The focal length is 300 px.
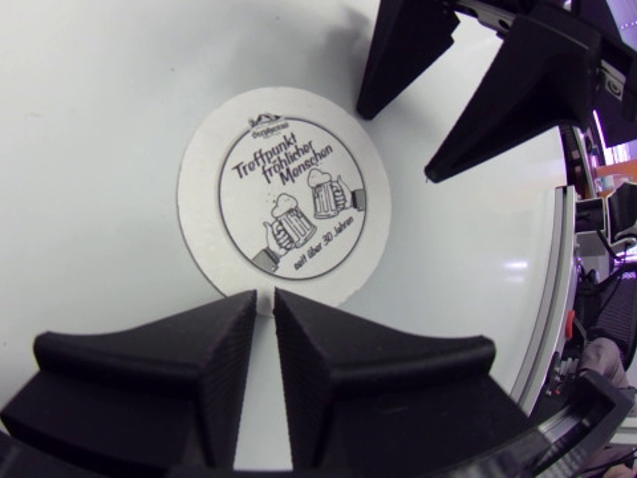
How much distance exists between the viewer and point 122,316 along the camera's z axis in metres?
0.089

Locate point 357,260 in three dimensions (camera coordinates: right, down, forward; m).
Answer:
(0.019, 0.010, 0.143)

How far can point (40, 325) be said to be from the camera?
0.232ft

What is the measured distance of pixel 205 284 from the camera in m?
0.106

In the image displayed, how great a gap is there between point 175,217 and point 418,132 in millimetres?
151

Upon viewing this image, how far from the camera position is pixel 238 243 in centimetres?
11.3

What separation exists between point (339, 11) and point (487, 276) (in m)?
0.221

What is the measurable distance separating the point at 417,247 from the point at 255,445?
133 millimetres

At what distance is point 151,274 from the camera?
96mm

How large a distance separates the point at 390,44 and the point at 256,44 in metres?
0.066

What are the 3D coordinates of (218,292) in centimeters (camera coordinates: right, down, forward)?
(-3.7, 2.1, 10.9)

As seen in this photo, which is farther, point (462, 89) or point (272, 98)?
point (462, 89)

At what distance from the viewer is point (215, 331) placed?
70 millimetres

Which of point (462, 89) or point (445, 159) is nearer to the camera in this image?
point (445, 159)

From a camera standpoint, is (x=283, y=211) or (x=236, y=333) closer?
(x=236, y=333)

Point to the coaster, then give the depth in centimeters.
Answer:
(283,203), 12.3 centimeters

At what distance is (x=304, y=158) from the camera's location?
129 mm

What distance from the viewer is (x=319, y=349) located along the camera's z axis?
0.208 feet
